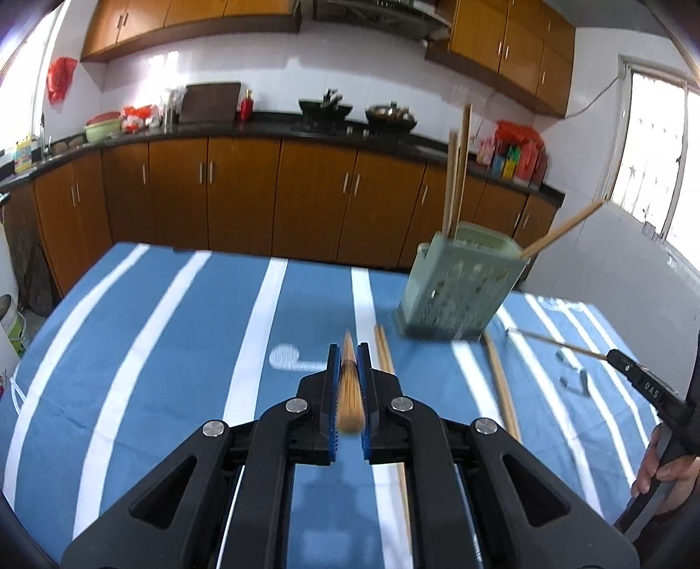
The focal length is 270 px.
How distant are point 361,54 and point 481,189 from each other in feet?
4.018

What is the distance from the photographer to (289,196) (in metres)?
1.337

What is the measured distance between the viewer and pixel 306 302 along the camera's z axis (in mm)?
363

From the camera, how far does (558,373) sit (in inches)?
12.84

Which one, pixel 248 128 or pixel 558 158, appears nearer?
pixel 248 128

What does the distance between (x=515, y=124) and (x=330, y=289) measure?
227.3cm

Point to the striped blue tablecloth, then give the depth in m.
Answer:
(174, 329), 0.271 m

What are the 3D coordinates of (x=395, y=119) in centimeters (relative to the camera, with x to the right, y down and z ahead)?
(26.6, -94.4, 132.6)

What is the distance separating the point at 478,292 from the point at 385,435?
28.4 centimetres

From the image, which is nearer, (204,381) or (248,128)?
(204,381)

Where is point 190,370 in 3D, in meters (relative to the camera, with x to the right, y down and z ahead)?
(-0.164, 0.089, 0.234)

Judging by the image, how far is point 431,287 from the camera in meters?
0.298

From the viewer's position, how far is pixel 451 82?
1.487 metres

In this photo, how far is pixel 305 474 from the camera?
0.592 ft

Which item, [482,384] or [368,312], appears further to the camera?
[368,312]

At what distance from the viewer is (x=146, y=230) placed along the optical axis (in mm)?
1281

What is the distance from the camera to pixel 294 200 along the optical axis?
1.353 m

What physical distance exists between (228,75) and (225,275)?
1.799 metres
